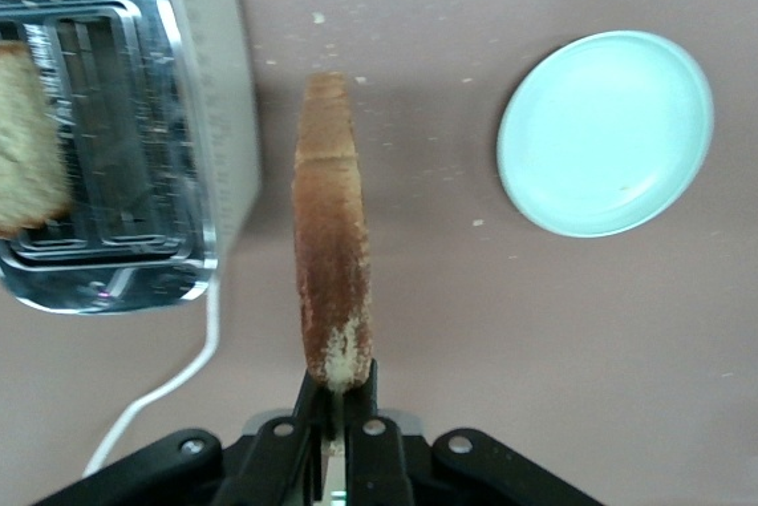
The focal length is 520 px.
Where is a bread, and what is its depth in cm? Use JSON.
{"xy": [4, 168], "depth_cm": 28.9}
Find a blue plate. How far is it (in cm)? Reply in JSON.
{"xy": [606, 128], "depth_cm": 49.7}
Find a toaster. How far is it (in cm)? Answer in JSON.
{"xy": [125, 13], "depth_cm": 27.9}
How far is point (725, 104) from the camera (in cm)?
49.7
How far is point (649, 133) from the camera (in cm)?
49.9
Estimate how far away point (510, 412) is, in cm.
63.0
